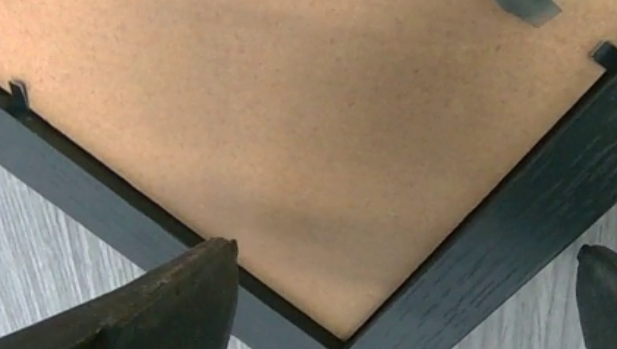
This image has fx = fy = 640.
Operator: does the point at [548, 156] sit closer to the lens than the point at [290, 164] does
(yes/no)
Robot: Yes.
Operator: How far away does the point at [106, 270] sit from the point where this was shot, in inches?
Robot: 8.7 inches.
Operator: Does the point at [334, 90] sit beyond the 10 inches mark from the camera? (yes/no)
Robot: No.
